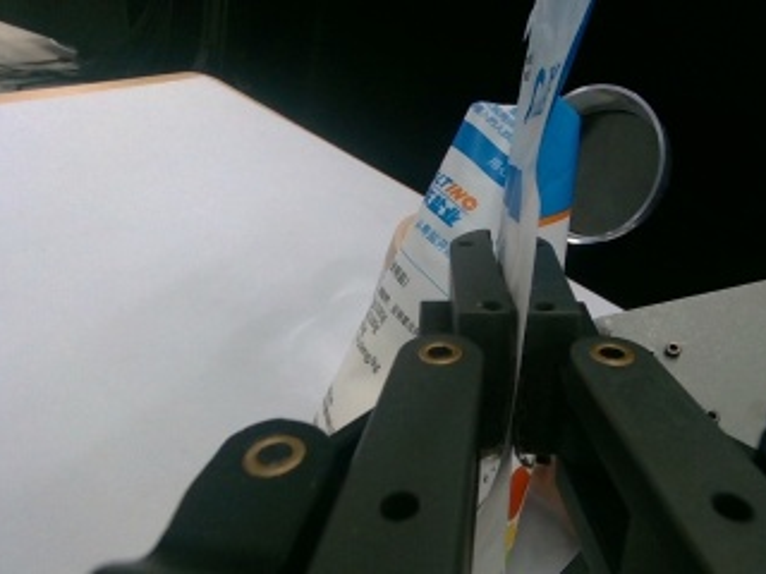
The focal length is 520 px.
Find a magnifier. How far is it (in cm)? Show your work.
Pixel: (625, 149)
Endpoints: (615, 86), (620, 234)
Size in the image = √((620 − 615)² + (234 − 86)²) = 148 px
Real size ≈ 7.2 cm
Distance = focal length × real size ÷ size in the image = 520 × 7.2 ÷ 148 = 25.3 cm
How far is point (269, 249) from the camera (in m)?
0.35
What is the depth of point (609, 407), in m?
0.07
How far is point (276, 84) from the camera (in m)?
1.43
